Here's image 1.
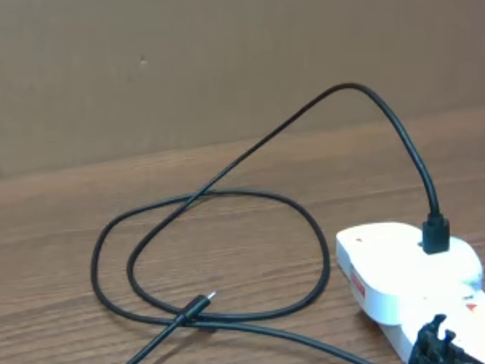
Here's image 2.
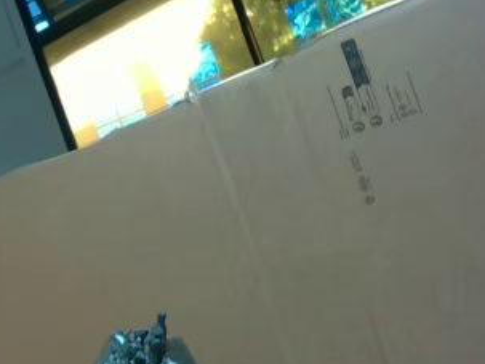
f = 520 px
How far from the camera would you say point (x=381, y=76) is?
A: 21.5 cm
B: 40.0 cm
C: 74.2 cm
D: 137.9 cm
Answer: C: 74.2 cm
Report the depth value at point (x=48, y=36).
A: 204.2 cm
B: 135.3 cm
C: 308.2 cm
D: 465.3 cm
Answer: C: 308.2 cm
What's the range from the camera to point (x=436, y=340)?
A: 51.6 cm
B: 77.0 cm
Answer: B: 77.0 cm
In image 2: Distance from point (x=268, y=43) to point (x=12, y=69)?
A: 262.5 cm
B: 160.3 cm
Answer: B: 160.3 cm
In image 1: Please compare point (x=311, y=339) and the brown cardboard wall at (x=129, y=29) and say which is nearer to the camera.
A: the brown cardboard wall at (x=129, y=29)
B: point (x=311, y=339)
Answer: B: point (x=311, y=339)
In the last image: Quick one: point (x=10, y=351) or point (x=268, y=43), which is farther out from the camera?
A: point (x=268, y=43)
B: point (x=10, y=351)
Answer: A: point (x=268, y=43)
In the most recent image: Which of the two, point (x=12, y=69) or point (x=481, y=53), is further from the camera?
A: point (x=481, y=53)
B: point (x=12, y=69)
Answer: B: point (x=12, y=69)
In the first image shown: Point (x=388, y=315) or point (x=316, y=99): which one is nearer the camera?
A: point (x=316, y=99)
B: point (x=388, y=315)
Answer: B: point (x=388, y=315)
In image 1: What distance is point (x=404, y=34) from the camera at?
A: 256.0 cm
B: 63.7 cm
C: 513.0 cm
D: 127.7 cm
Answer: B: 63.7 cm
